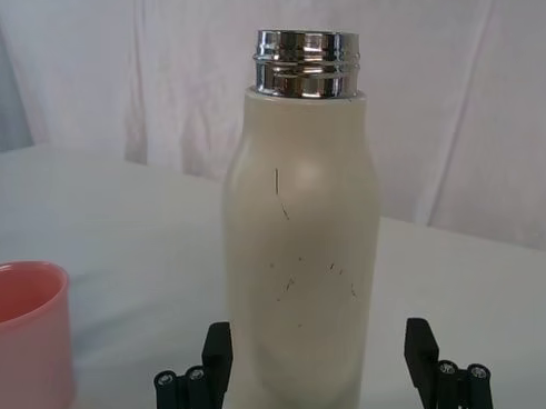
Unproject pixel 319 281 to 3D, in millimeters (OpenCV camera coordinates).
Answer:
(18, 29, 164)

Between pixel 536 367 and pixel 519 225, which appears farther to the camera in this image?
pixel 519 225

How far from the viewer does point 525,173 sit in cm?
50.0

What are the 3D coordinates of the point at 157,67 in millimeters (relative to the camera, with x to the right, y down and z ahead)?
(-192, -229, 736)

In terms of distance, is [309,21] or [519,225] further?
[309,21]

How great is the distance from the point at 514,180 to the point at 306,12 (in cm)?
34.4

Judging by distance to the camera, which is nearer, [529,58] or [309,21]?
[529,58]

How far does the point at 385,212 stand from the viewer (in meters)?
0.60

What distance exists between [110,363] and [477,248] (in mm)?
386

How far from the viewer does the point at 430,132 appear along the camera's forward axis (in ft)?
1.77

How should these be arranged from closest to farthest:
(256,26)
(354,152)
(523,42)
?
(354,152) < (523,42) < (256,26)

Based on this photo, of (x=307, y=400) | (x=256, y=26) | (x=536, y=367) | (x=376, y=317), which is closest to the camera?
(x=307, y=400)

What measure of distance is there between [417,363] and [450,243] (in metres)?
0.37

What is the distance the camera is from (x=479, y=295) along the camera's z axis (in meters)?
0.39

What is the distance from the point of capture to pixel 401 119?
21.79 inches

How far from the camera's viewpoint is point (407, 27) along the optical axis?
1.696 ft

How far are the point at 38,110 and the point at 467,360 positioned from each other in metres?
0.93

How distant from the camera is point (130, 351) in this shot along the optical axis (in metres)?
0.33

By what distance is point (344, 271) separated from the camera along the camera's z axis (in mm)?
167

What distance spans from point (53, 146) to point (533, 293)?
0.84 meters

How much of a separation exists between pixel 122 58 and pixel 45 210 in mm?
326

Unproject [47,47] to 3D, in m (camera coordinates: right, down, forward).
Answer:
(-0.430, -0.301, 0.852)

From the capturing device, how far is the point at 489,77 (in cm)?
48.8
